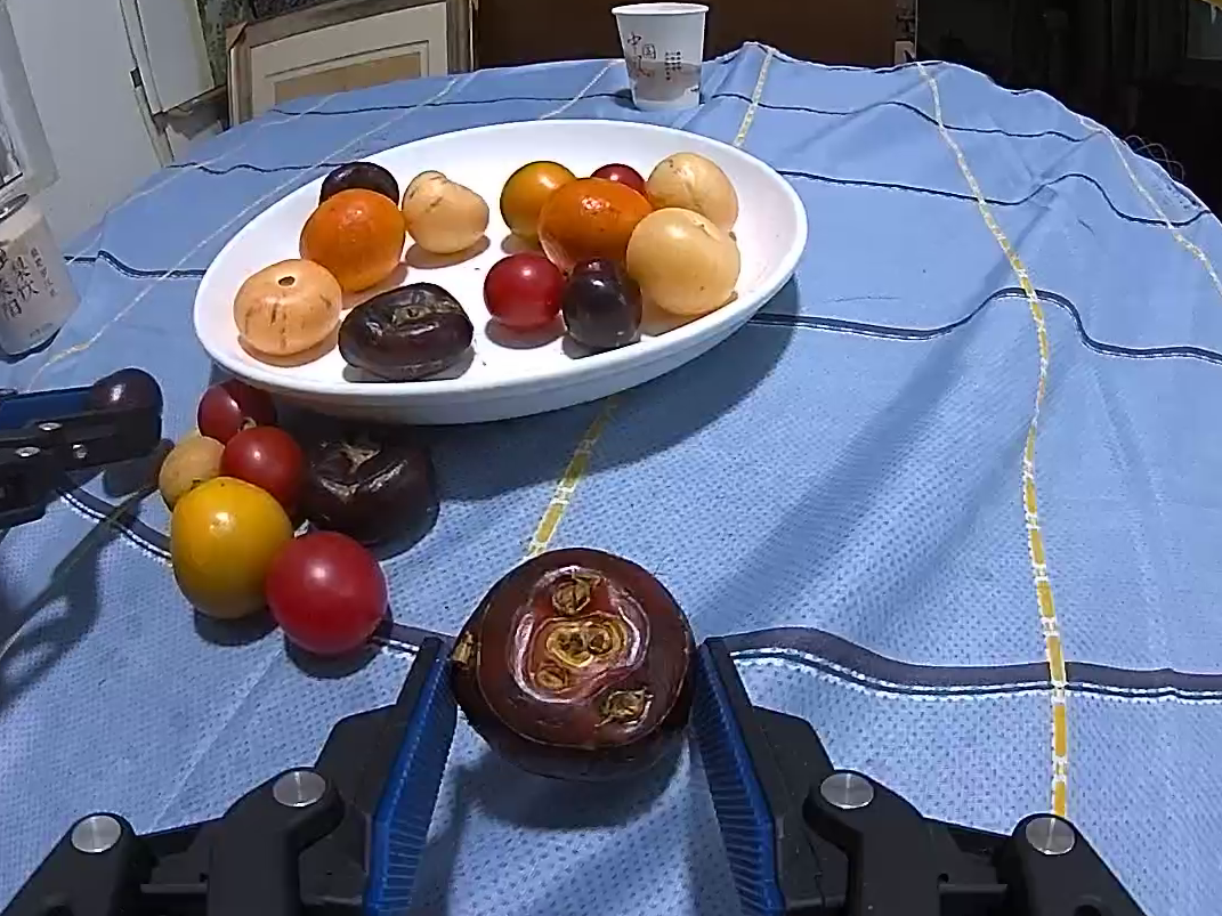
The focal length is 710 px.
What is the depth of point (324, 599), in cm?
16.0
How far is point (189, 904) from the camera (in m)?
0.061
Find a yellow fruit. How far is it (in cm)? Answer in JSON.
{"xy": [232, 528], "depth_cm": 16.9}
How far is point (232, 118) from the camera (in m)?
1.391
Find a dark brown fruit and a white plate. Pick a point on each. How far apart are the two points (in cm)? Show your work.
Dark brown fruit: pixel (574, 657), depth ≈ 11.1 cm
White plate: pixel (511, 379), depth ≈ 18.7 cm
Gap in the image plane ≈ 5.8 cm
Depth gap = 18.7 − 11.1 = 7.6 cm
Distance = √(gap in the image plane² + depth gap²) = √(5.8² + 7.6²) = 9.6 cm
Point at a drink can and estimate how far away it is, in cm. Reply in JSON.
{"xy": [23, 291], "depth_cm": 31.6}
